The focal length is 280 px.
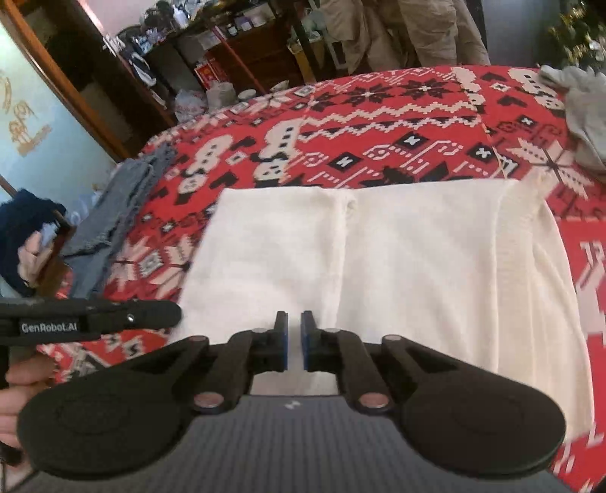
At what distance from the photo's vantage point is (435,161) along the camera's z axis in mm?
227

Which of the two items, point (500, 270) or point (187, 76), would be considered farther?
point (187, 76)

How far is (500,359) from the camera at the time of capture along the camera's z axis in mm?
115

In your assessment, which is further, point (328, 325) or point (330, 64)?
point (330, 64)

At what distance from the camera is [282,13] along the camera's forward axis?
1.20 m

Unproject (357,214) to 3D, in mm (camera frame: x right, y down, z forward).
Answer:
(50, -27, 208)

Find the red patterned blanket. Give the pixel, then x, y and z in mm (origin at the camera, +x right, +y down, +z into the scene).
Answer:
[379, 114], at (106, -164, 300)

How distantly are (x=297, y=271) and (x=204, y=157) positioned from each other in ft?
0.94

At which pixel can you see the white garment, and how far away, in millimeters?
[379,273], 174 millimeters

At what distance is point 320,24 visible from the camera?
49.36 inches

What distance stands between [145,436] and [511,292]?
0.18 metres

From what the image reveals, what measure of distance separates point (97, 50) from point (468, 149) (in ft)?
7.67

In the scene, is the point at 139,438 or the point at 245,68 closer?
the point at 139,438

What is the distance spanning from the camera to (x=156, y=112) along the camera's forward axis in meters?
1.77

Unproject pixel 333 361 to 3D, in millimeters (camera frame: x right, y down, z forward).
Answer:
(14, 38, 91)

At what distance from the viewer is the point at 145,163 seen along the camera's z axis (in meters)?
0.41

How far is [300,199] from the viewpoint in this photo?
219 millimetres

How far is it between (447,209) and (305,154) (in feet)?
0.58

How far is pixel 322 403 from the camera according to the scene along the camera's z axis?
2.11 inches

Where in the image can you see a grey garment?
(580, 110)
